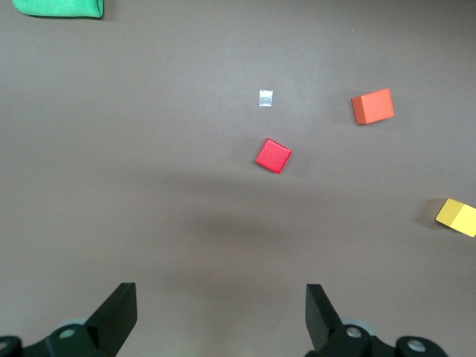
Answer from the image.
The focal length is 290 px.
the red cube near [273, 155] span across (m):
0.051
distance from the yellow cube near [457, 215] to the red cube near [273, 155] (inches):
13.8
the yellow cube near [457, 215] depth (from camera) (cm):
51.9
